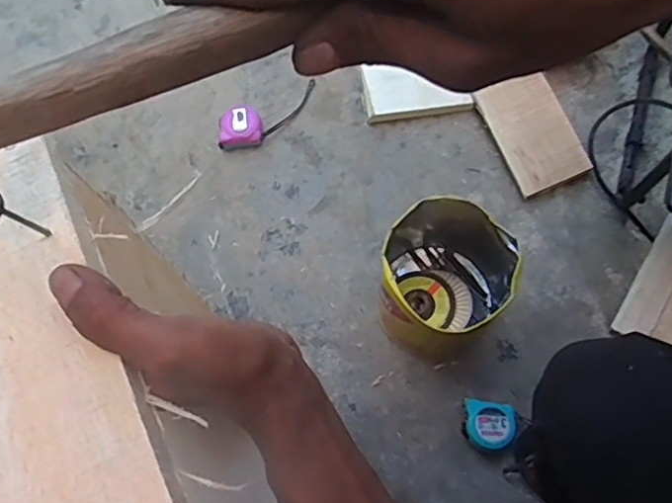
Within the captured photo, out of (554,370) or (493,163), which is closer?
(554,370)

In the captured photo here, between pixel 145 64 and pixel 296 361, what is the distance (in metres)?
0.169

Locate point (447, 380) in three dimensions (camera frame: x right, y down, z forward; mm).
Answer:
(138, 161, 738)

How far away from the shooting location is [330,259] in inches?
31.60

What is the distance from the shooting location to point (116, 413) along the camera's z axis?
26.1 centimetres

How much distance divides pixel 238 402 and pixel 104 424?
6.2cm

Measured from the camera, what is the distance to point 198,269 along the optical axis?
2.650 ft

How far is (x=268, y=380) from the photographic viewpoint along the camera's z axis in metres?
0.293

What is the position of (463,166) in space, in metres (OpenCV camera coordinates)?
(0.178, -0.118, 0.836)

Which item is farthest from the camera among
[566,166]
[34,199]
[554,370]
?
[566,166]

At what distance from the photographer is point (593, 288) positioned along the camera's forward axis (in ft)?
2.532

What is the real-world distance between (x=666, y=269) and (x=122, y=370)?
2.265ft

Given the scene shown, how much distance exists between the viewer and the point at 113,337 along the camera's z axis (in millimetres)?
265

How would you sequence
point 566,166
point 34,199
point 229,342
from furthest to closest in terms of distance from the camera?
point 566,166 → point 34,199 → point 229,342

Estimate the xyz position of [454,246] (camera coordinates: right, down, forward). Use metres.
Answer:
(0.154, -0.006, 0.780)

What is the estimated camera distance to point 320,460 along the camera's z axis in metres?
0.301

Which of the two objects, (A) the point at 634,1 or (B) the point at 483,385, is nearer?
(A) the point at 634,1

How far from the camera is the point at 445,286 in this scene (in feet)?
2.478

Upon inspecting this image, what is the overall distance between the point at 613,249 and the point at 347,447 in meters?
0.595

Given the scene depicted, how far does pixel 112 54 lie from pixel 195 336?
0.400 feet

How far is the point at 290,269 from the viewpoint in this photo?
804 millimetres

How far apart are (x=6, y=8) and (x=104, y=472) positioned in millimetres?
963

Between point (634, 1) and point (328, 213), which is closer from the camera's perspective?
point (634, 1)
